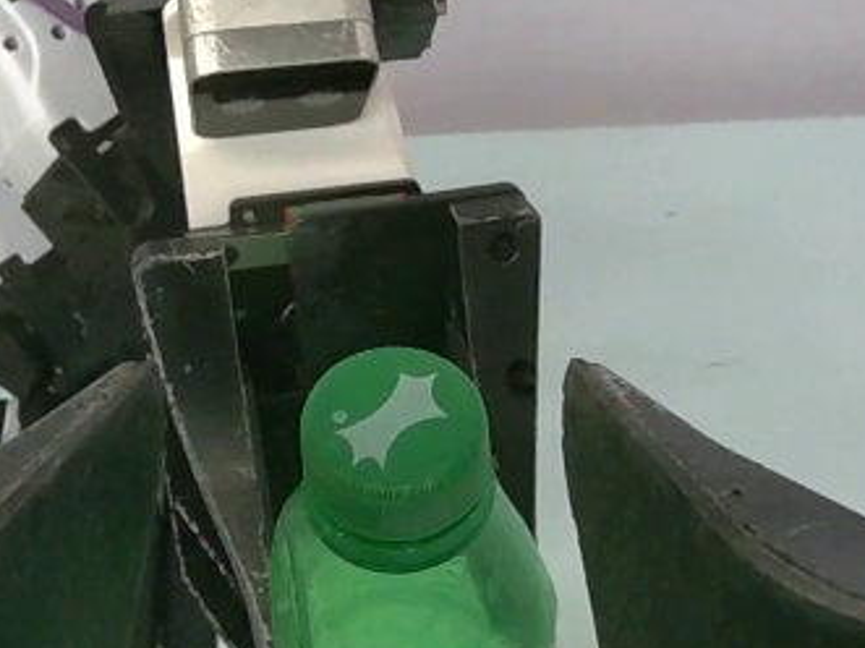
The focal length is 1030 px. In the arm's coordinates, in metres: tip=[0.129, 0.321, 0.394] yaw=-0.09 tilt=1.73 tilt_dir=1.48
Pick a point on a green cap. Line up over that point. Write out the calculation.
Green cap: at (398, 466)
Where the gripper would land: (357, 432)
Gap right in the image ≈ 0.006 m
Gap up in the image ≈ -0.006 m
Image right, in the arm's axes = (cos(yaw), sin(yaw)) = (cos(-0.09), sin(-0.09)) = (0.996, -0.090)
Image up, in the arm's axes = (-sin(yaw), cos(yaw)) = (0.090, 0.996)
Move = gap right × image right + gap up × image up = 0.006 × (0.996, -0.090) + (-0.006) × (0.090, 0.996) = (0.005, -0.007) m
New position = tip + move = (0.129, 0.321) + (0.005, -0.007) = (0.134, 0.314) m
Distance to move = √(0.005² + (-0.007)²) = 0.009 m
Lined up already (within 0.02 m)? 0.009 < 0.02, so yes
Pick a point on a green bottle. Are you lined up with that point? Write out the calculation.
Green bottle: at (416, 610)
Where the gripper would land: (357, 432)
Gap right in the image ≈ 0.011 m
Gap up in the image ≈ -0.008 m
Image right, in the arm's axes = (cos(yaw), sin(yaw)) = (cos(-0.09), sin(-0.09)) = (0.996, -0.090)
Image up, in the arm's axes = (-sin(yaw), cos(yaw)) = (0.090, 0.996)
Move = gap right × image right + gap up × image up = 0.011 × (0.996, -0.090) + (-0.008) × (0.090, 0.996) = (0.010, -0.009) m
New position = tip + move = (0.129, 0.321) + (0.010, -0.009) = (0.139, 0.312) m
Distance to move = √(0.010² + (-0.009)²) = 0.013 m
Lined up (within 0.02 m)? 0.013 < 0.02, so yes
